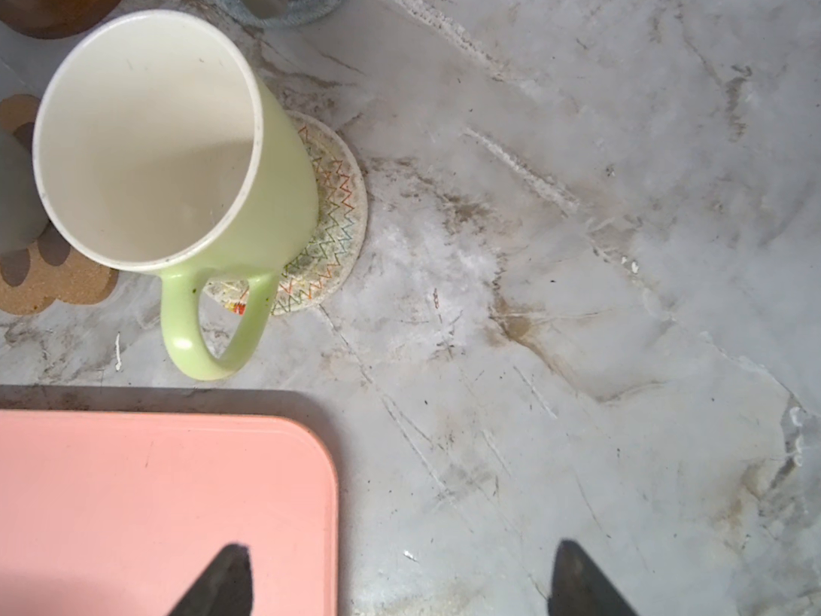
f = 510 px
the whitish patterned coaster at (318, 271) L-R distance from jaws - left 1.7 inches
the green mug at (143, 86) offset from gripper (L/R) - left 4.0 inches
hand-cam up/down offset from the gripper axis to the green mug - up 2.5 inches
